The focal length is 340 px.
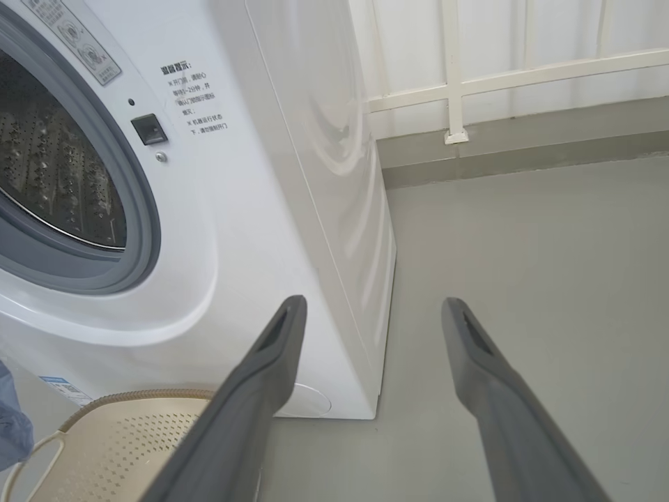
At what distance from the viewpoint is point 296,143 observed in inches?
10.14

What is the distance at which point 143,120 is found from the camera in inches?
9.57

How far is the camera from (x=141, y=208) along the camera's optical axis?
0.972 feet

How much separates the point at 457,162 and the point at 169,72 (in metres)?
0.688

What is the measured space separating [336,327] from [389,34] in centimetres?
70.3

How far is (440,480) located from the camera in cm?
37.1

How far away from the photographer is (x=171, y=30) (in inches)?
7.25

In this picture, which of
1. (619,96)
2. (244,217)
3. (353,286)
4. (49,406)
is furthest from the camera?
(619,96)

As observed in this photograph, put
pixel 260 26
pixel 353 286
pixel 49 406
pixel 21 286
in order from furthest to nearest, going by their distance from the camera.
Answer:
pixel 49 406
pixel 21 286
pixel 353 286
pixel 260 26

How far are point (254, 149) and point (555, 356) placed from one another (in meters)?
0.446

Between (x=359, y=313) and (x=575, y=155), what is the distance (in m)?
0.651

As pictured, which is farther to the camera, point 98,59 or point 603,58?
point 603,58

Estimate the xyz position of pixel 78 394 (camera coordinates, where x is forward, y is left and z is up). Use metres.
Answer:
(0.571, 0.409, -0.231)

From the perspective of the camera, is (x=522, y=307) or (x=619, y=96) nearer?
(x=522, y=307)

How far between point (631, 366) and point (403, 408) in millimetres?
285

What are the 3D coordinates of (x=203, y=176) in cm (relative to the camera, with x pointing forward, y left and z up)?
(24.1, 8.8, 5.1)

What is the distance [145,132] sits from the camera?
249 mm

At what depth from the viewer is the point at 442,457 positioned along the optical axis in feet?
1.272

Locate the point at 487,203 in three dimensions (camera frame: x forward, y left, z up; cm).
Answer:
(70.5, -32.6, 10.0)

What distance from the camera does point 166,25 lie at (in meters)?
0.183

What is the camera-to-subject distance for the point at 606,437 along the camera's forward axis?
13.43 inches

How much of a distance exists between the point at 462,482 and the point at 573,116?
2.742ft

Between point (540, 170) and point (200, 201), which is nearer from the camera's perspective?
point (200, 201)
